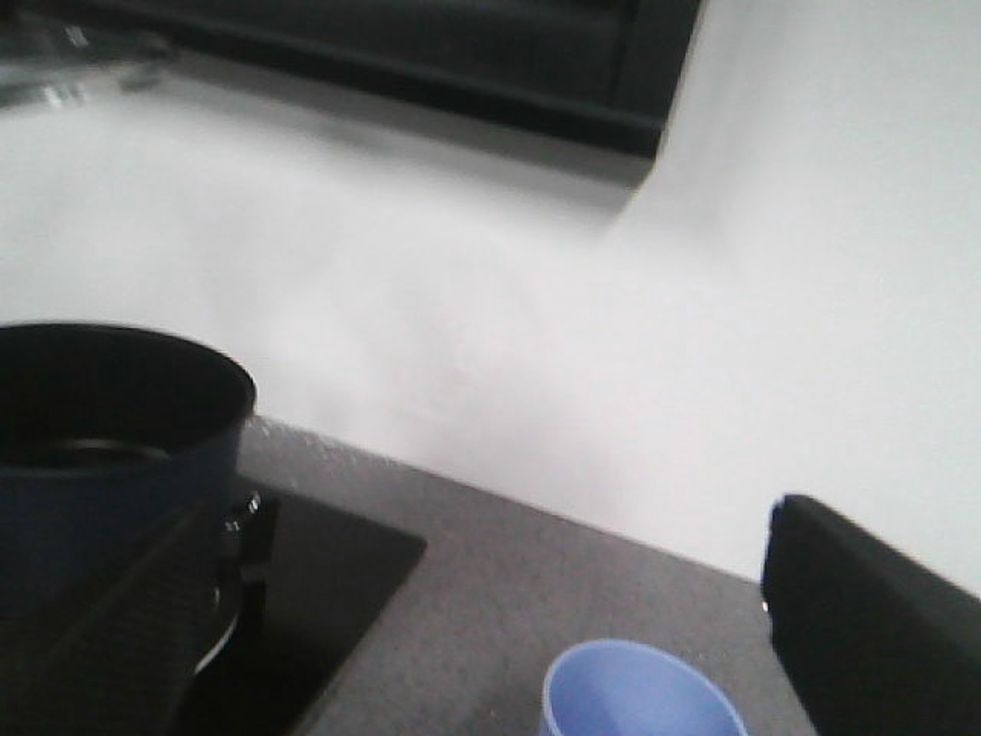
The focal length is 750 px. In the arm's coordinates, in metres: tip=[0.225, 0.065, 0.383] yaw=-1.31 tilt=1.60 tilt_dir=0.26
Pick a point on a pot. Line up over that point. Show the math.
Pot: at (106, 446)
Spot straight below the gripper: below the picture
Error right in the picture ≈ -0.206 m
Error up in the picture ≈ 0.320 m
Picture right, in the arm's axes = (cos(yaw), sin(yaw)) = (cos(-1.31), sin(-1.31)) = (0.258, -0.966)
Picture up, in the arm's axes = (-sin(yaw), cos(yaw)) = (0.966, 0.258)
Move = error right * picture right + error up * picture up = -0.206 * (0.258, -0.966) + 0.320 * (0.966, 0.258) = (0.256, 0.282) m
Target = tip + move = (0.225, 0.065) + (0.256, 0.282) = (0.481, 0.347) m
Distance to move = sqrt(0.256^2 + 0.282^2) = 0.381 m
Lined up before the move (within 0.02 m)? 0.381 >= 0.02, so no
